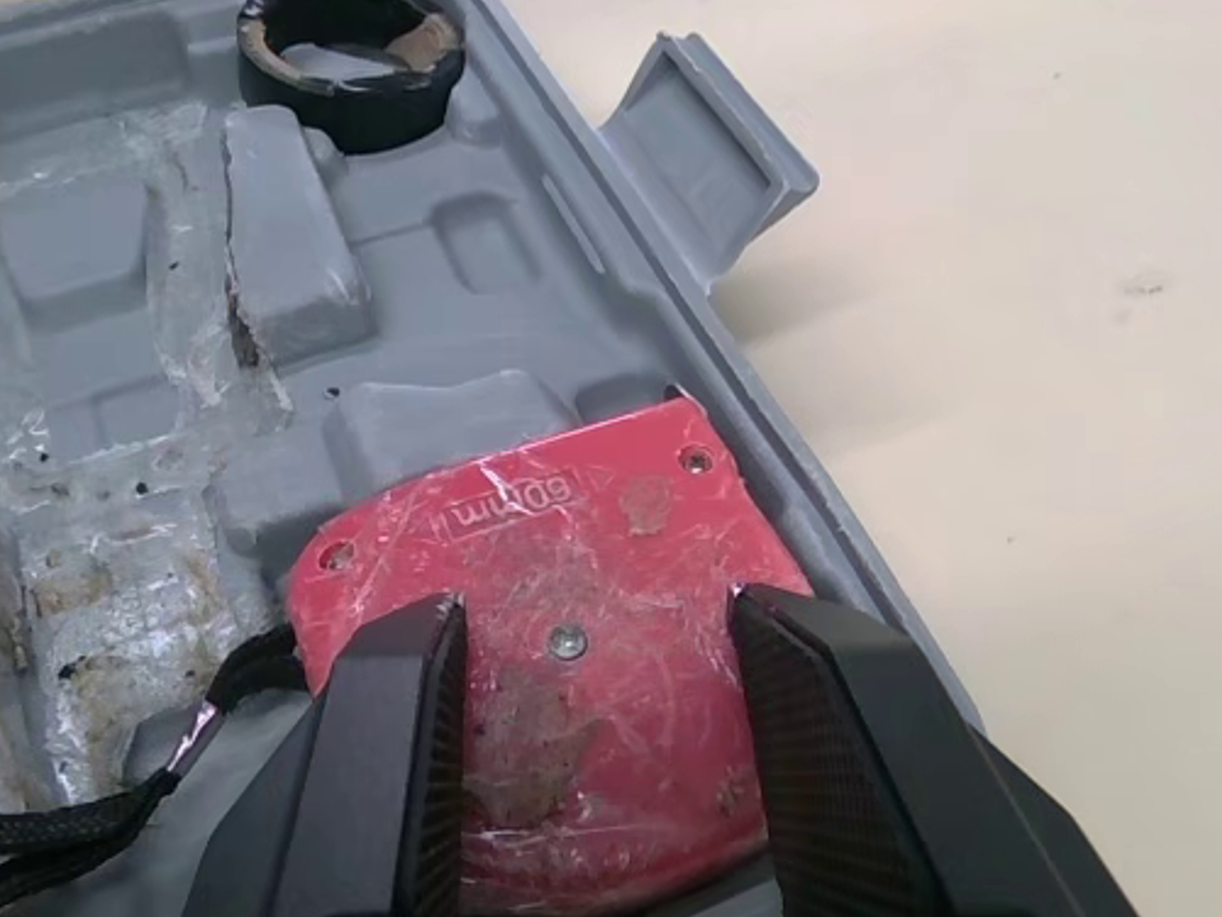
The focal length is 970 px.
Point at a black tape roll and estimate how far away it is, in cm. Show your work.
Pixel: (335, 10)
Edge pixels: (246, 5), (445, 104)
Apparent size = √((445 - 246)² + (104 - 5)²) = 222 px
True size ≈ 4.4 cm
Distance = focal length × true size / apparent size = 970 × 4.4 / 222 = 19.2 cm
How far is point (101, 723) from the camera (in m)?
0.120
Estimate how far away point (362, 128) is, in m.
0.175
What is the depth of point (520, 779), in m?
0.099
